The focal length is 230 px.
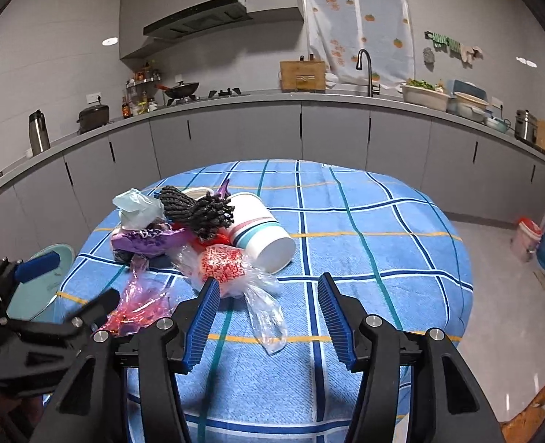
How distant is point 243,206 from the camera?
10.23 inches

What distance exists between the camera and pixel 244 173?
0.506 m

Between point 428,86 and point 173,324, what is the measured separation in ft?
5.731

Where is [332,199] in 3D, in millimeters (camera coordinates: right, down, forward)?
(103, -37, 382)

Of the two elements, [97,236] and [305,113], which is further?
[305,113]

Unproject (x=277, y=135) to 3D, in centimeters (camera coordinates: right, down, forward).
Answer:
(3.2, -56.0, 140.2)

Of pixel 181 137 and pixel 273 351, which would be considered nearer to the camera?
pixel 273 351

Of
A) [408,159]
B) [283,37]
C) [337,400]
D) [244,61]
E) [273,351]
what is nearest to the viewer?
[337,400]

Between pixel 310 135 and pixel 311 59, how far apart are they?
781 millimetres

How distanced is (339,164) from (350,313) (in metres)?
1.433

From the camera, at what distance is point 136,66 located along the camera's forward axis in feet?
5.535

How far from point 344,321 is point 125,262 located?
28.7cm

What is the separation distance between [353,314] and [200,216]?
171mm

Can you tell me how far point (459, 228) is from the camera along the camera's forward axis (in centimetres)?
126.8

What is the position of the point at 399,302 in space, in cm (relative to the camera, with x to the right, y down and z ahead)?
(12.5, 7.9, 18.7)

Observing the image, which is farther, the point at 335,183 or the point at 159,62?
the point at 159,62

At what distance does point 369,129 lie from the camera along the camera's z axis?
122.2cm

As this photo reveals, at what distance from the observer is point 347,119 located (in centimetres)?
123.0

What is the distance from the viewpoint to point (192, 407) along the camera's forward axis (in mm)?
112

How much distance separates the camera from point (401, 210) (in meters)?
0.328

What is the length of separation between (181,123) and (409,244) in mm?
1707

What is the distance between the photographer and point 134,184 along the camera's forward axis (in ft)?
5.042

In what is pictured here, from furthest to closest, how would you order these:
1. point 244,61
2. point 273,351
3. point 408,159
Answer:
point 244,61 > point 408,159 > point 273,351
